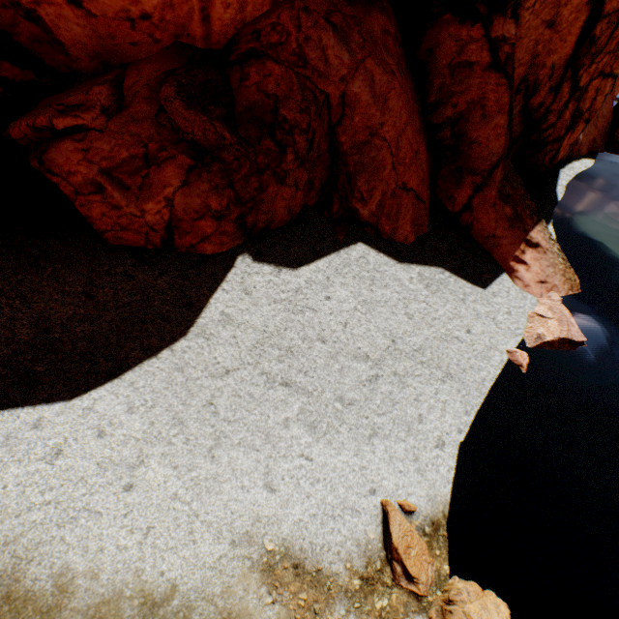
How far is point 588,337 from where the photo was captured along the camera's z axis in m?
11.4

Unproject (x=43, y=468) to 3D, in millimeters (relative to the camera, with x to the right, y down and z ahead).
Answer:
(-4860, 2902, 5645)

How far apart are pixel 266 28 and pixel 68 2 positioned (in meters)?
5.48

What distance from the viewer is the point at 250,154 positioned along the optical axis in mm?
8109

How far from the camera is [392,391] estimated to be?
27.0 feet

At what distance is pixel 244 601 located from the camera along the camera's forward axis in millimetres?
5223

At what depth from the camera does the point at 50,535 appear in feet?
16.9

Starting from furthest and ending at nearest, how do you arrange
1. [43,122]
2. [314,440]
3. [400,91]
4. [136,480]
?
[400,91] > [43,122] > [314,440] > [136,480]

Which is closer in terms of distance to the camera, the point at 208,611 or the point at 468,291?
the point at 208,611

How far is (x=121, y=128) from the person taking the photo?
7.75m

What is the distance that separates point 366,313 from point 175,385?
17.2ft

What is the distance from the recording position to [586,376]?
10258 mm

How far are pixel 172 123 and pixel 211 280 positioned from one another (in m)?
4.15

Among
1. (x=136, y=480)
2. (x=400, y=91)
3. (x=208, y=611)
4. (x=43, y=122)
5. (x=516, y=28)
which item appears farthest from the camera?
(x=516, y=28)

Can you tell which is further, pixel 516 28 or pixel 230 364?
pixel 516 28

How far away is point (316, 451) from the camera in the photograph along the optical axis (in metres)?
6.94

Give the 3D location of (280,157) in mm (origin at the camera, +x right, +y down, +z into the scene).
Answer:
(-770, -4111, 8352)

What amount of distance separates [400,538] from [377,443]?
72.8 inches

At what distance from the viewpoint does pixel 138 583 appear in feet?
16.5

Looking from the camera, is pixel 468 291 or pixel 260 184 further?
pixel 468 291

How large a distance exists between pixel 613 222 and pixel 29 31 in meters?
26.8

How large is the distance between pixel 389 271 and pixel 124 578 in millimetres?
9200

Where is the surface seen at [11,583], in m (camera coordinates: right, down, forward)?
(-4.60, 4.23, 4.77)
